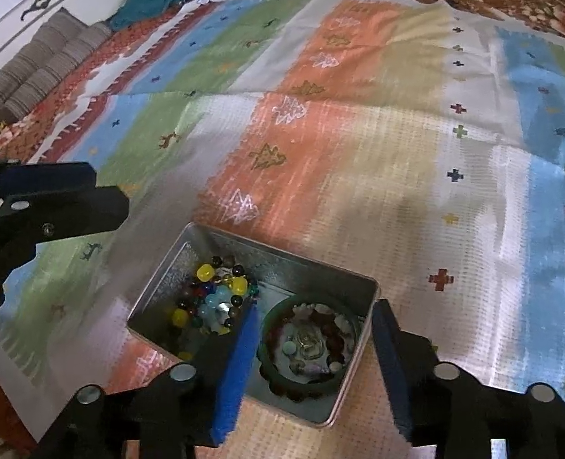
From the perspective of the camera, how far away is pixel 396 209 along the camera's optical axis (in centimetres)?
28.3

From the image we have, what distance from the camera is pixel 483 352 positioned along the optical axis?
0.190 meters

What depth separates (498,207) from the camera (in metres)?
0.256

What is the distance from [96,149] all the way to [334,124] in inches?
13.18

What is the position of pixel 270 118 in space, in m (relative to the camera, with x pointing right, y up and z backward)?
(-0.016, 0.129, -0.370)

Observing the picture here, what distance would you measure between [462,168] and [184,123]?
1.077 feet

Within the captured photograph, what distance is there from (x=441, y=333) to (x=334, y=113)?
252mm

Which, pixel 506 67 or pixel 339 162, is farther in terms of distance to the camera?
pixel 506 67

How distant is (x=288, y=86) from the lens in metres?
0.405

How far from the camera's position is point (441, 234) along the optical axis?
256 mm

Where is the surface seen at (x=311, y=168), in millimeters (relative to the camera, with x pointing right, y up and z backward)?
(29, 62, -325)

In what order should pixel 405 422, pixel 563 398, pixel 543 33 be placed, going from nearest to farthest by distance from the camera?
pixel 405 422 < pixel 563 398 < pixel 543 33

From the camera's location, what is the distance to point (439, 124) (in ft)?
1.013

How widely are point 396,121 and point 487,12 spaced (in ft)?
1.590

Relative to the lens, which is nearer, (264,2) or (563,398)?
(563,398)

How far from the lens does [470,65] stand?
37.7 cm

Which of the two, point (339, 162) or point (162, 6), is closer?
point (339, 162)

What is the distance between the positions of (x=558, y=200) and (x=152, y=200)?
0.424m

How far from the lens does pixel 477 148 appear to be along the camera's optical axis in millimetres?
289

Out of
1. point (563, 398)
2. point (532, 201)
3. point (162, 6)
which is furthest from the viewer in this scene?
point (162, 6)

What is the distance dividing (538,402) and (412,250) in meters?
0.213

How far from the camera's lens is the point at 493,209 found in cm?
25.6

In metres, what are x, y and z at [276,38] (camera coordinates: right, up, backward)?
(-0.018, 0.316, -0.480)
